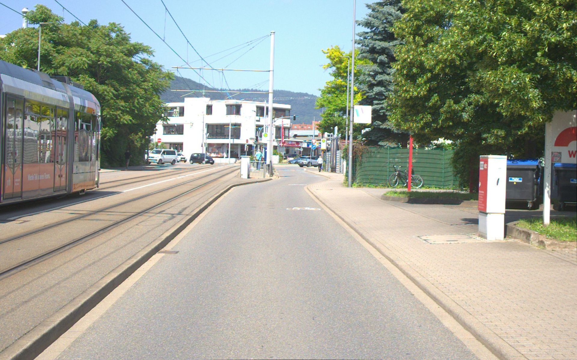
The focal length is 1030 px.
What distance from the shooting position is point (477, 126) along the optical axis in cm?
2984

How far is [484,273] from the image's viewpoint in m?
13.3

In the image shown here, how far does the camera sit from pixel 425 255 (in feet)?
51.0

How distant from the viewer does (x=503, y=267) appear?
14.0 meters

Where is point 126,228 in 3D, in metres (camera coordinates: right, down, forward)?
(-2.91, 0.95, 18.74)

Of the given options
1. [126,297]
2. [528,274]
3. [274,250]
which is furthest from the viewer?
[274,250]

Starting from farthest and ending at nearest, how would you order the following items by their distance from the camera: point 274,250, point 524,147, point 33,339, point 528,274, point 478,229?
point 524,147 → point 478,229 → point 274,250 → point 528,274 → point 33,339

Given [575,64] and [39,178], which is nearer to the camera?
[575,64]

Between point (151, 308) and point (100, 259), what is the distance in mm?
3292

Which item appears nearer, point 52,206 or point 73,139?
point 52,206

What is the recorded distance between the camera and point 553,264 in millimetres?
14290

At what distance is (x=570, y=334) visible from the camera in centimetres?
882

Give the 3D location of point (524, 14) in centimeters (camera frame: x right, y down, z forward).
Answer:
(458, -310, 1983)

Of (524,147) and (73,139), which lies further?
(524,147)

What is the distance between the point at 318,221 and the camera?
23857 millimetres

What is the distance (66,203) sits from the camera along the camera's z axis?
25.9m

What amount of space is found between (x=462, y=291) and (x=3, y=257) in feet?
19.0

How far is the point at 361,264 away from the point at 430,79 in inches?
610

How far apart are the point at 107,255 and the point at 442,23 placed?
20.0 meters

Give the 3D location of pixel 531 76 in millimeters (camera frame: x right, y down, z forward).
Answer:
(4239, -1727, 17794)

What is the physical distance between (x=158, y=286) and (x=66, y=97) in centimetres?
1541

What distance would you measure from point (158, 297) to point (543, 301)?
4080 mm

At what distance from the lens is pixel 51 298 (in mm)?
9835
